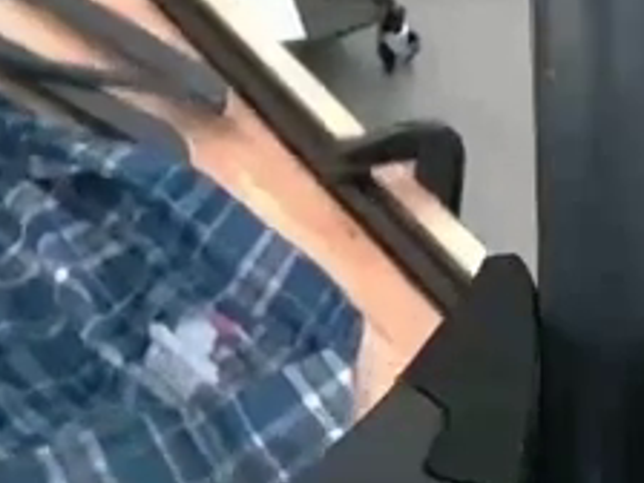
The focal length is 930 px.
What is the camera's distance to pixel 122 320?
1.569ft

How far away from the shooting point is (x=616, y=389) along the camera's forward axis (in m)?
0.08

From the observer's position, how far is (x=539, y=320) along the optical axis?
0.09 meters

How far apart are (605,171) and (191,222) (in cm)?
42.5

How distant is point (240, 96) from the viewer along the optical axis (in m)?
0.57

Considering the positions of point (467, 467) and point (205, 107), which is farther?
point (205, 107)

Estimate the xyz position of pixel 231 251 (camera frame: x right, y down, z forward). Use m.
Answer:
(-0.044, 0.004, 0.488)

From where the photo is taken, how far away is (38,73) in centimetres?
57.0

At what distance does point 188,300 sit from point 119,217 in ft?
0.20

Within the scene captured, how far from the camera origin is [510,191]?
1424 millimetres

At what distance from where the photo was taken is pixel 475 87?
1.54m

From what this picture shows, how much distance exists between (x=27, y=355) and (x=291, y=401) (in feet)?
0.41

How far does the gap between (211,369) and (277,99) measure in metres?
0.17

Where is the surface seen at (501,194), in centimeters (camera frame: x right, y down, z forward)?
(27.9, -7.3, 142.0)

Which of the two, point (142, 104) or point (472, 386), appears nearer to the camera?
point (472, 386)

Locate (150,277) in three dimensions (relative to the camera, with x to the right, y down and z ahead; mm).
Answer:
(-82, 16, 490)

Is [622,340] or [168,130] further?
[168,130]

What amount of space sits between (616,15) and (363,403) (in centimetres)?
39.2

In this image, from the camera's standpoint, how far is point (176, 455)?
0.43m

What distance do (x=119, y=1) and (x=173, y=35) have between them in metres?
0.05

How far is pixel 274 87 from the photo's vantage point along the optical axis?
1.844 ft
